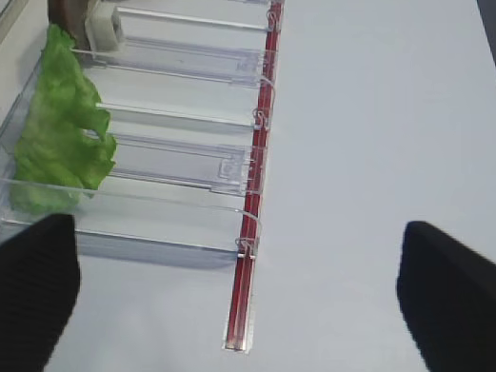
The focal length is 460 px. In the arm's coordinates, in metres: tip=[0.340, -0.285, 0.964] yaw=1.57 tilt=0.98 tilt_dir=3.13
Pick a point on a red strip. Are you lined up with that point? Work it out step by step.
Red strip: pixel (258, 170)
Spot straight below the gripper: (237, 362)
Offset right in the image ≈ 0.014 m
Offset up in the image ≈ 0.127 m
Image right, in the arm's axes = (cos(yaw), sin(yaw)) = (cos(1.57), sin(1.57)) = (0.001, 1.000)
Image up, in the arm's axes = (-sin(yaw), cos(yaw)) = (-1.000, 0.001)
Move = offset right * image right + offset up * image up = 0.014 * (0.001, 1.000) + 0.127 * (-1.000, 0.001) = (-0.127, 0.014) m
New position = tip + move = (0.340, -0.285) + (-0.127, 0.014) = (0.213, -0.271) m
Distance to move = sqrt((-0.127)^2 + 0.014^2) = 0.128 m
Lined up (within 0.02 m)? 0.128 >= 0.02, so no
